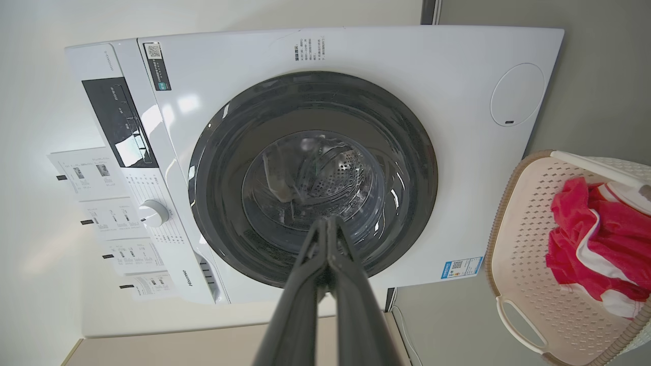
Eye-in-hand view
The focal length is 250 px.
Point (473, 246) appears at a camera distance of 60.7 cm.
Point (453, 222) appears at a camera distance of 56.3 cm.
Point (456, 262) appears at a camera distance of 63.4 cm.
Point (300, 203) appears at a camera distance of 56.5 cm.
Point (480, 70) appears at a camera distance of 40.3 cm.
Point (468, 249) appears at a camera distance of 61.0 cm.
